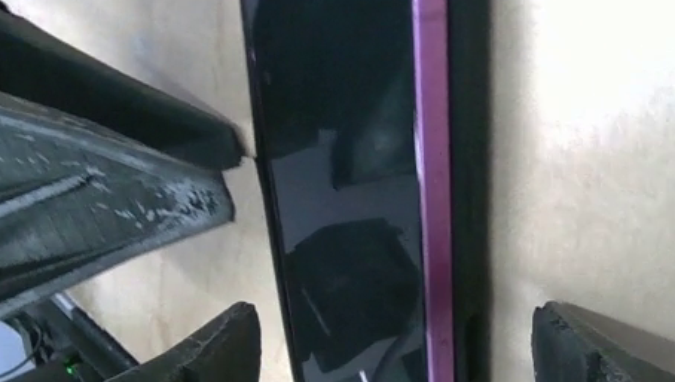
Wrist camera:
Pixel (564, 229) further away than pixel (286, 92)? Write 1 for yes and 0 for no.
0

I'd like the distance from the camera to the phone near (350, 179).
156 mm.

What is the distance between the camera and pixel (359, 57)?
141 mm.

